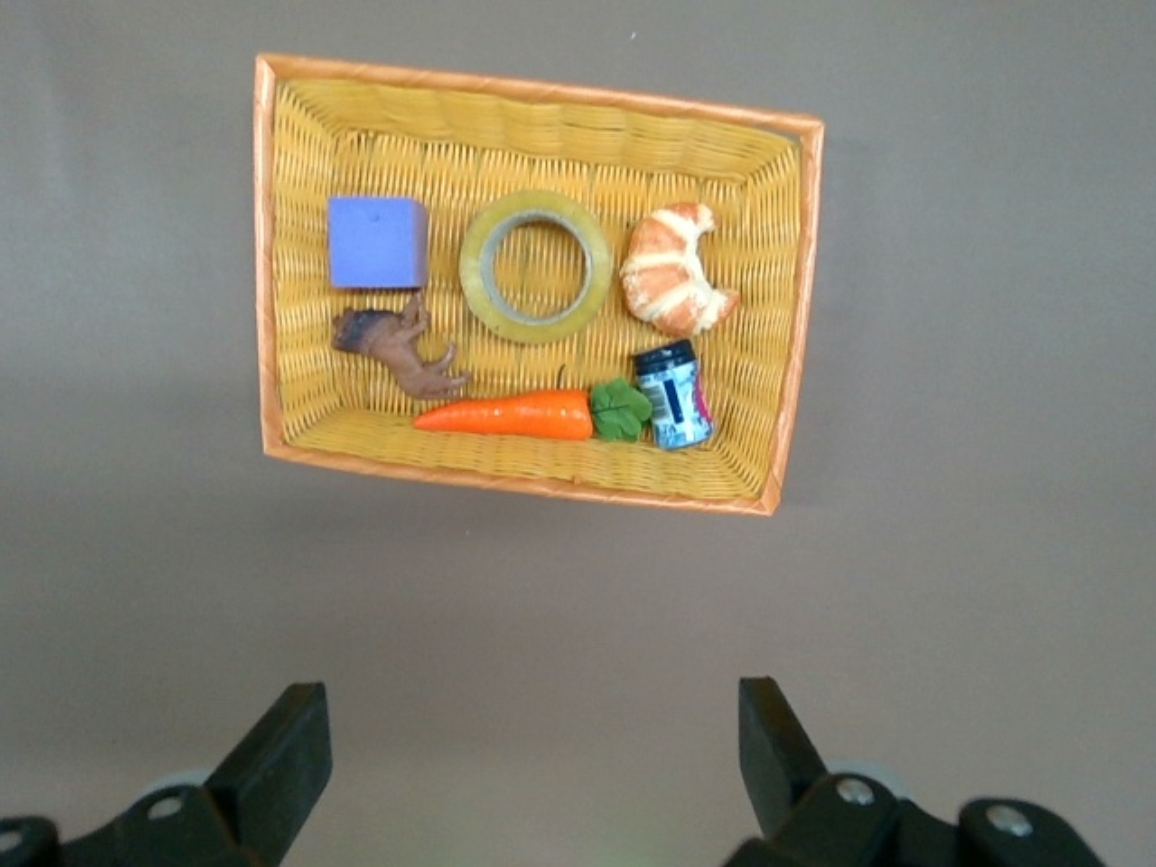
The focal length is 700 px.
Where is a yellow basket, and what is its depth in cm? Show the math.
Position in the image: (447, 139)
Endpoints: (258, 258), (805, 317)
Span in pixels = √((805 − 258)² + (317 − 258)²) = 550 px
Real span ≈ 38.9 cm
Distance from the camera = focal length × real span ÷ span in pixels = 700 × 38.9 ÷ 550 = 49.5 cm
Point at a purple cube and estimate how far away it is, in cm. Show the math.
Position in the image: (380, 235)
Endpoints: (378, 197), (378, 288)
Span in pixels = 288 − 197 = 91 px
Real span ≈ 6.2 cm
Distance from the camera = focal length × real span ÷ span in pixels = 700 × 6.2 ÷ 91 = 47.7 cm
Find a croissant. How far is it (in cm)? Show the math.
Position in the image: (672, 297)
Endpoints: (654, 212), (693, 332)
Span in pixels = √((693 − 654)² + (332 − 212)²) = 126 px
Real span ≈ 9.3 cm
Distance from the camera = focal length × real span ÷ span in pixels = 700 × 9.3 ÷ 126 = 51.7 cm
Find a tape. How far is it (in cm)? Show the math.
Position in the image: (535, 206)
Endpoints: (511, 194), (559, 338)
Span in pixels = √((559 − 511)² + (338 − 194)²) = 152 px
Real span ≈ 11.3 cm
Distance from the camera = focal length × real span ÷ span in pixels = 700 × 11.3 ÷ 152 = 52.0 cm
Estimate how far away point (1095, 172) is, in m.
0.533
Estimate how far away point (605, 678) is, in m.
0.614
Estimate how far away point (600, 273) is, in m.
0.530
